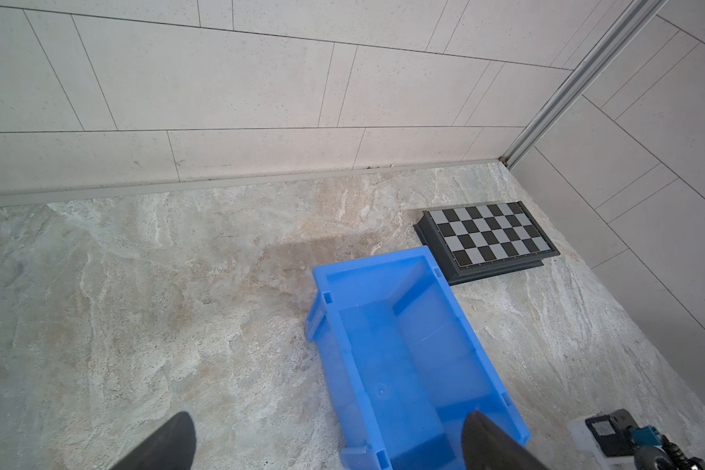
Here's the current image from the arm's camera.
Do you need to move left to be aligned with the blue bin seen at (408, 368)? Yes or no?

No

How far is the blue bin in front of your fingers, counting only the direction they point? Round it.

Approximately 21 centimeters

